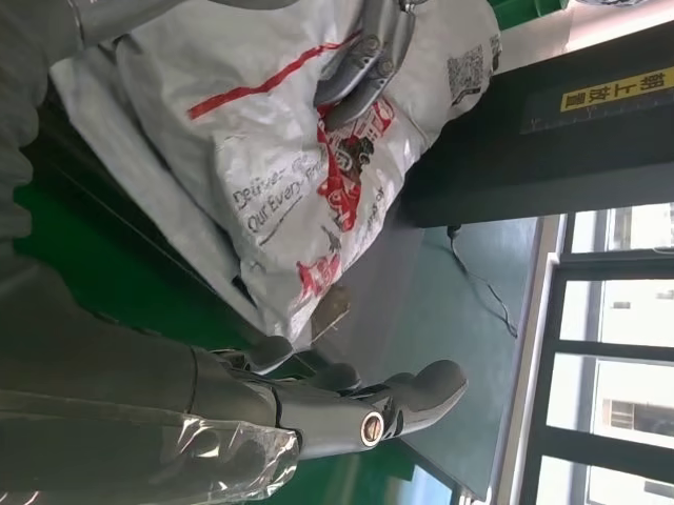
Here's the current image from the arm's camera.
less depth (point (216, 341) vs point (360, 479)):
point (216, 341)
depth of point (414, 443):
44 centimetres
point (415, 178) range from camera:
38 centimetres
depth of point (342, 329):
31 centimetres
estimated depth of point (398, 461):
48 centimetres
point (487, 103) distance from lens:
38 centimetres
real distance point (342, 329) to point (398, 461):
25 centimetres
